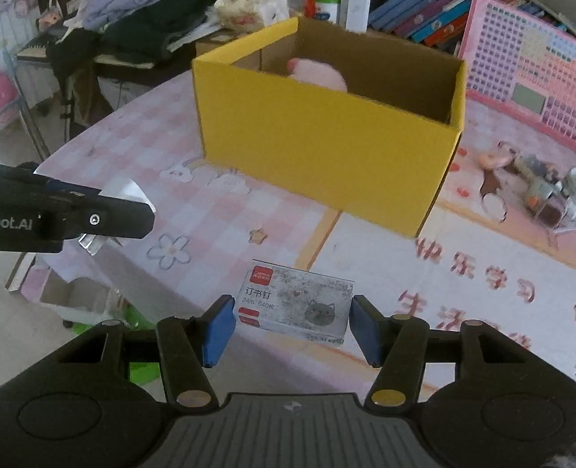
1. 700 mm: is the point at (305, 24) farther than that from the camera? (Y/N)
N
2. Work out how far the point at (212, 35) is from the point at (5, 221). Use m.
approximately 0.580 m
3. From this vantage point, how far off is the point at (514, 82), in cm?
approximately 46.2 cm
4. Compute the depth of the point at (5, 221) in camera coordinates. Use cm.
approximately 7.6 cm
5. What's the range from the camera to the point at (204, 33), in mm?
approximately 550 mm
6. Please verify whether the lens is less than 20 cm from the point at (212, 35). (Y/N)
N
